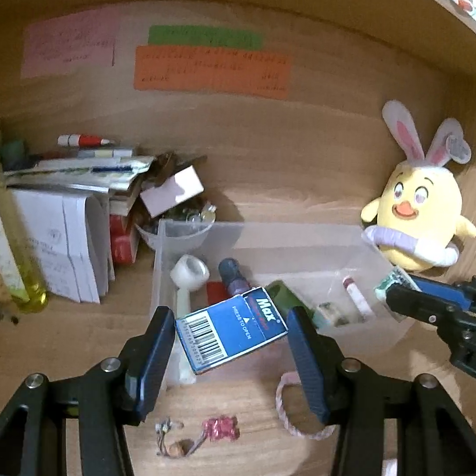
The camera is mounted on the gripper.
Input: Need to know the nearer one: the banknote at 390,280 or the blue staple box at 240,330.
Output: The blue staple box is the nearer one.
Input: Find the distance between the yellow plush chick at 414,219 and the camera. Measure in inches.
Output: 13.1 in from the camera.
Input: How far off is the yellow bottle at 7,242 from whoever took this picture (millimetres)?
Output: About 197 mm.
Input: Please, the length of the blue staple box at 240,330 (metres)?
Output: I'd guess 0.047 m.
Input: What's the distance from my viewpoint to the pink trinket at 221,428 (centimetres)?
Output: Roughly 18.7 cm from the viewpoint.
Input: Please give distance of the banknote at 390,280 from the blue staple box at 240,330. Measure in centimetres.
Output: Roughly 12.0 cm in a straight line.
